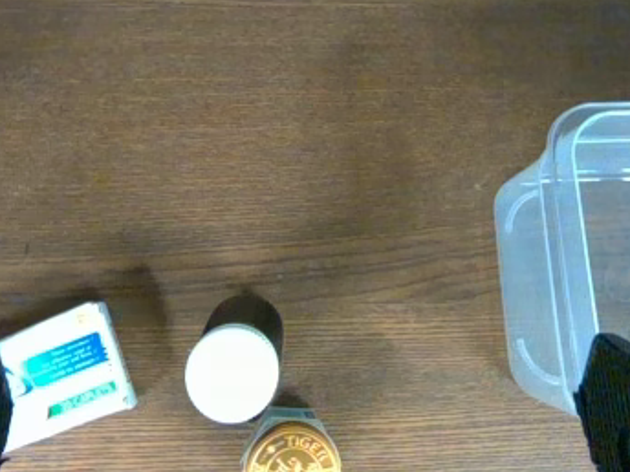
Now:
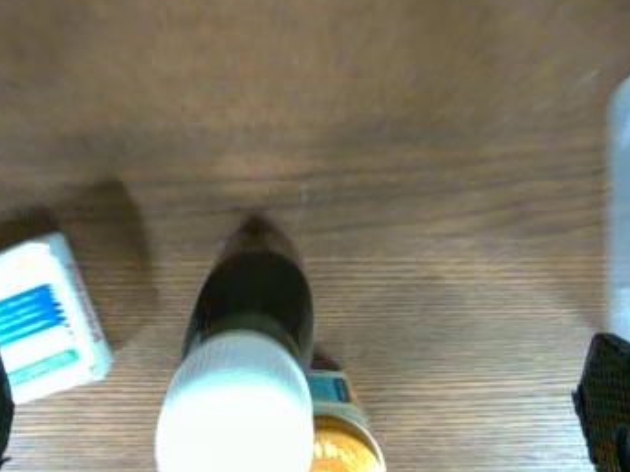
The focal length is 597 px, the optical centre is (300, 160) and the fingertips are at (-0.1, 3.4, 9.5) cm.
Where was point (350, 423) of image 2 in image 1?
[315, 425]
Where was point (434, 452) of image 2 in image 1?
out of view
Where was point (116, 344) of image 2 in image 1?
[140, 391]
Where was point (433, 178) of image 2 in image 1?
[371, 260]
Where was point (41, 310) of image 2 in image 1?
[91, 351]
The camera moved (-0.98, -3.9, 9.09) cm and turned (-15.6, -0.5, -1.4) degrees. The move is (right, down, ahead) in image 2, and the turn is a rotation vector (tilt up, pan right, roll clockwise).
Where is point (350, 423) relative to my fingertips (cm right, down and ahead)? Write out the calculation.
Match in image 1: (315, 425)
Lens distortion: small
Without the rotation = (315, 425) rotated by (15.6, 0.5, 1.4) degrees = (315, 248)
Disparity in y = 248 - 423 = -175 px
Pixels from centre = 248 - 160 = 88 px
Depth = (focal length * move down - pixels from centre * move ahead) / disparity = (597 * (-3.9) - 88 * 9.09) / (-175) = (-2328.3 - 799.92) / (-175) = -3128.22 / (-175) = 17.9 cm
Right of the camera = (x - centre x) * depth / focal length = (350 - 300) * 17.9 / 597 = 1.5 cm
Down from the camera = (y - centre y) * depth / focal length = (423 - 160) * 17.9 / 597 = 7.9 cm
Offset = (right, down, depth) - fingertips = (1.5, 7.9, 17.9) - (-0.1, 3.4, 9.5) = (1.6, 4.5, 8.4) cm
Would closing now pinch that exact spot? no
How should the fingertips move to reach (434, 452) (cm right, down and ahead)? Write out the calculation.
Match in image 1: out of view, so can't triangulate
Depth by eye ~ 22.4 cm
Right of the camera ~ 5.1 cm
Down from the camera ~ 11.1 cm
Offset = (right, down, depth) - fingertips = (5.1, 11.1, 22.4) - (-0.1, 3.4, 9.5) = (5.2, 7.7, 12.9) cm
Would closing now pinch that exact spot? no
